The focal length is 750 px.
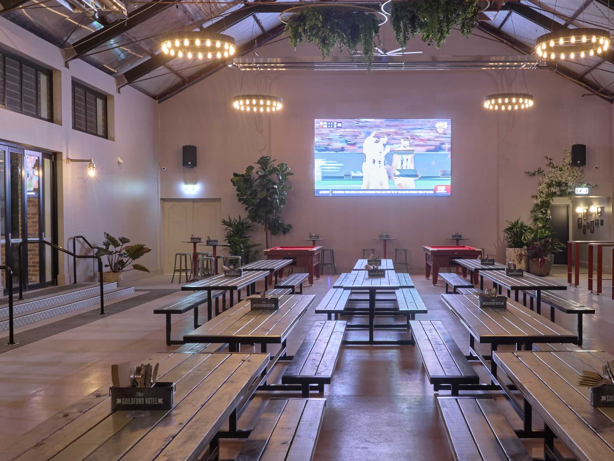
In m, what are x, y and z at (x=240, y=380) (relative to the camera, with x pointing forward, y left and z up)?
(3.31, 0.28, -0.67)

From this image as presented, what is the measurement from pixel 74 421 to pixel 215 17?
42.6 feet

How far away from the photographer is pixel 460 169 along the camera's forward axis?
17.3 m

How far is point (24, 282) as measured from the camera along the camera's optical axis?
11409 millimetres

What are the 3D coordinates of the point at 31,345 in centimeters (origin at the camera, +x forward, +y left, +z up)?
(773, 274, -117)

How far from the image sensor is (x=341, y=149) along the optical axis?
1737 cm

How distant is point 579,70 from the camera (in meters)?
16.4

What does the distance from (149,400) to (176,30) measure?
30.4 ft

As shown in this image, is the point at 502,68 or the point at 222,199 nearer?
the point at 502,68

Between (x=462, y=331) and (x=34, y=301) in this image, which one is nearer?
(x=462, y=331)

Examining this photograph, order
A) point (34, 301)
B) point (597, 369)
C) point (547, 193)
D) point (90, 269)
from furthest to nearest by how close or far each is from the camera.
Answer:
point (547, 193) > point (90, 269) > point (34, 301) > point (597, 369)

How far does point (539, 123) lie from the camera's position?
56.1 ft

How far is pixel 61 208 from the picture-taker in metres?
13.0

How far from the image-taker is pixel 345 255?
17.5 metres

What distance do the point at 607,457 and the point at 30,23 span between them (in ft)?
38.3

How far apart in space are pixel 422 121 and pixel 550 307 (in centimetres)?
782

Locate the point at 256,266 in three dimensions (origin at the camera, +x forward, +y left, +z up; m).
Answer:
(10.70, 0.68, -0.52)

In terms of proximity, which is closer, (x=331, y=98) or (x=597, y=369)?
(x=597, y=369)

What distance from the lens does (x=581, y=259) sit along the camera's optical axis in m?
18.2

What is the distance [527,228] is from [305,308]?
10.9 meters

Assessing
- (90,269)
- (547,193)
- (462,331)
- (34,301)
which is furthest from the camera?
(547,193)

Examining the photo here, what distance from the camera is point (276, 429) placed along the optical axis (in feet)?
11.2

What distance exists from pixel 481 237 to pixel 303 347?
41.4 feet
